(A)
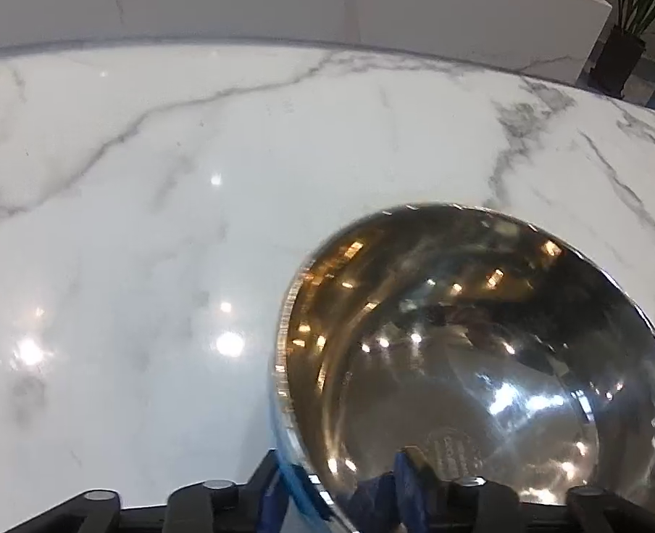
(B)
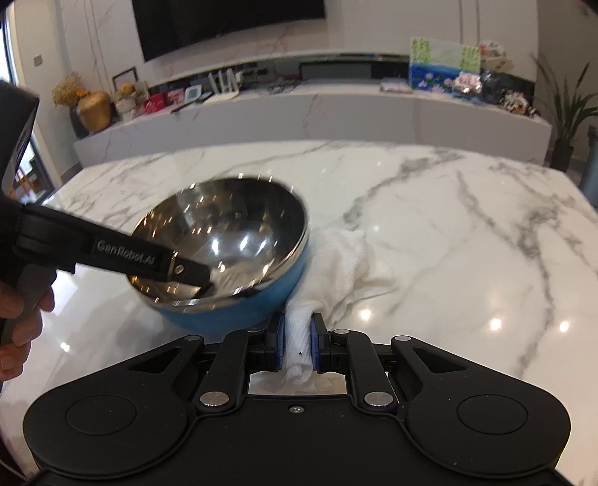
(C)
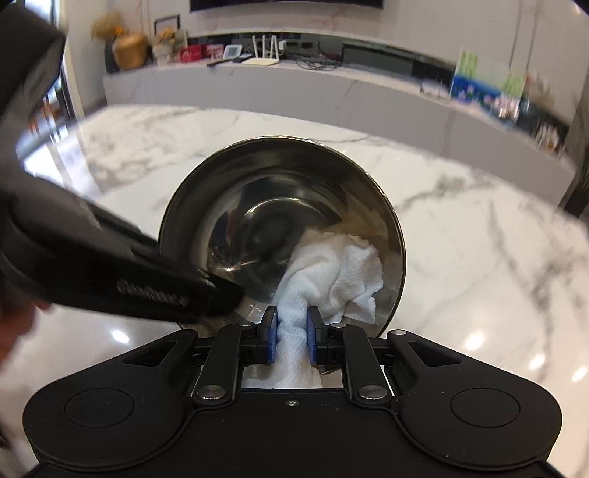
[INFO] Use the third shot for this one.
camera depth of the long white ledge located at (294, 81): 120.6 cm
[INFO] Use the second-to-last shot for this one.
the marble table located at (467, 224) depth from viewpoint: 25.5 cm
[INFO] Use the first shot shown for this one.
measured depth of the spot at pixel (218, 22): 120.5 cm
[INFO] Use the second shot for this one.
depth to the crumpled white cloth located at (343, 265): 16.1 cm
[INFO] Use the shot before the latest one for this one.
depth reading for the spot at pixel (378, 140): 125.0 cm
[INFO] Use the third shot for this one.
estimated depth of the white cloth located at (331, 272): 13.6 cm
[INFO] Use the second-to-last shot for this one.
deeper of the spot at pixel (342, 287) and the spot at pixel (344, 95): the spot at pixel (344, 95)
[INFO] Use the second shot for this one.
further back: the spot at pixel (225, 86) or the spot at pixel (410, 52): the spot at pixel (225, 86)
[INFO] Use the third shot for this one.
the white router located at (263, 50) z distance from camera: 129.5 cm
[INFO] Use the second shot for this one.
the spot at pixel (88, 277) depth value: 26.2 cm
